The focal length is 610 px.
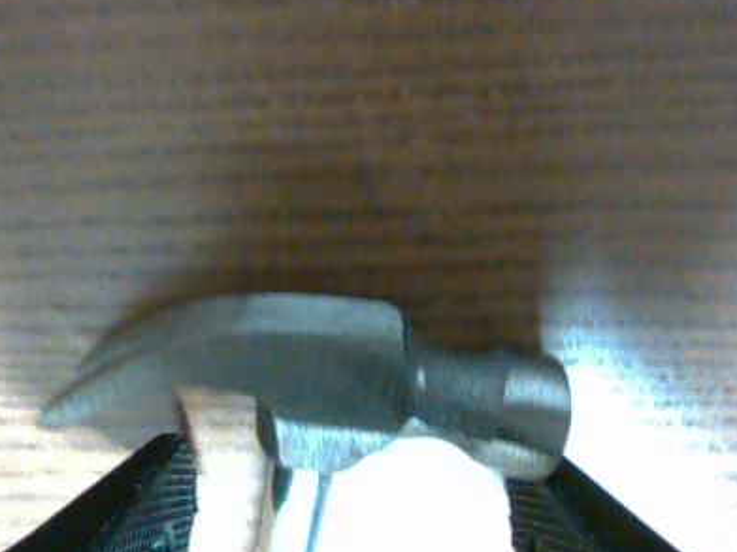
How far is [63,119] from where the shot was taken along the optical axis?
78 millimetres

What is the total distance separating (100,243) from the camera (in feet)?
0.28

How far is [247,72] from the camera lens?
7.4 cm

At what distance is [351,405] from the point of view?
82mm

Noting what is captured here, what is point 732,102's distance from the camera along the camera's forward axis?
0.07m

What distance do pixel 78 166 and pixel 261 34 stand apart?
31 mm

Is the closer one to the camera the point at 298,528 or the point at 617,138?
the point at 617,138

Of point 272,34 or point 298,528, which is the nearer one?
point 272,34

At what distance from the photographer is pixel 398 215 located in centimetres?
8.1

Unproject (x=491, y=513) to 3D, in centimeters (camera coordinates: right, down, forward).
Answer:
(2.0, 3.8, 10.1)

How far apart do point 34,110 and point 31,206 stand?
14 millimetres

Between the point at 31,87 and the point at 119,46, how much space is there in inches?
0.53

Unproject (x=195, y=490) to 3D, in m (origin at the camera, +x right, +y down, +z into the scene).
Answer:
(-0.028, 0.034, 0.099)

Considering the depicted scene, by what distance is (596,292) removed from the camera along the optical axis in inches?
3.35

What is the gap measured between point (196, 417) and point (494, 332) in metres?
0.05

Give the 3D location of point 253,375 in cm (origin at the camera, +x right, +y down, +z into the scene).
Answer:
(-1.6, 1.4, 8.5)

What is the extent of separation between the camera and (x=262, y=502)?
102 mm

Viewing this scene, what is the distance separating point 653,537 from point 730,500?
0.04 m

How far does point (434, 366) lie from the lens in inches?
3.11

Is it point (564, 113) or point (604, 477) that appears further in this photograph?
point (604, 477)

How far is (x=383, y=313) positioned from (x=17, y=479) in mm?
72
